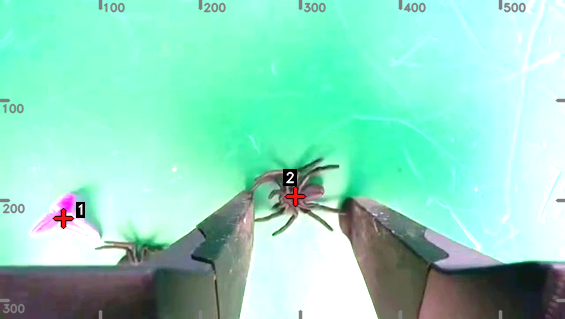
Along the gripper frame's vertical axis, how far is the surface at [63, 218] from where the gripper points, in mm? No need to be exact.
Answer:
down 8 millimetres
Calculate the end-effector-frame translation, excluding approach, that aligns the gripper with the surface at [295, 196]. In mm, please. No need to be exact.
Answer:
left 5 millimetres and up 7 millimetres
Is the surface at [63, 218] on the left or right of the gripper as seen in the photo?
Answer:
left
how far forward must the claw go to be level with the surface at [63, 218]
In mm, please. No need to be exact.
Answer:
~5 millimetres
